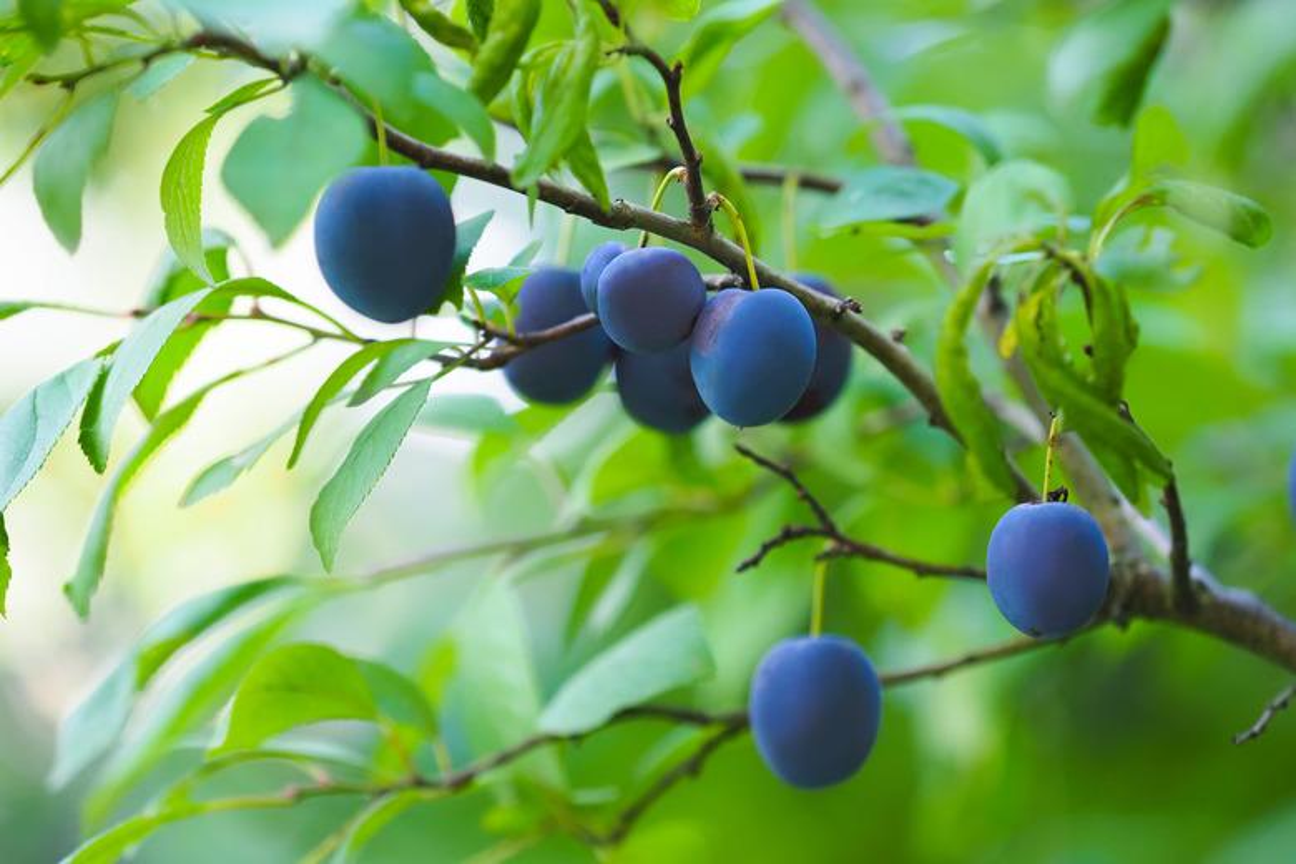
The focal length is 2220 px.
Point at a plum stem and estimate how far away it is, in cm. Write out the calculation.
Pixel: (741, 236)
Edges: (718, 193), (760, 288)
Span in the image = sqrt((760 - 718)^2 + (288 - 193)^2) = 104 px
Actual span: about 1.7 cm
Depth = focal length * actual span / span in the image = 2220 * 1.7 / 104 = 36.3 cm
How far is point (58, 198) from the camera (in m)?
0.39
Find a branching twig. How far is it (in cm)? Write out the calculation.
Pixel: (834, 534)
Edges: (735, 447), (984, 577)
Span in the image = sqrt((984 - 735)^2 + (577 - 447)^2) = 281 px
Actual span: about 5.5 cm
Depth = focal length * actual span / span in the image = 2220 * 5.5 / 281 = 43.5 cm
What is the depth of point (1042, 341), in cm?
35.7
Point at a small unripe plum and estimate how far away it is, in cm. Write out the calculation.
Pixel: (386, 241)
Edges: (371, 168), (402, 319)
Span in the image = sqrt((402 - 371)^2 + (319 - 168)^2) = 154 px
Actual span: about 2.6 cm
Depth = focal length * actual span / span in the image = 2220 * 2.6 / 154 = 37.5 cm
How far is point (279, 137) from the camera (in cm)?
35.6
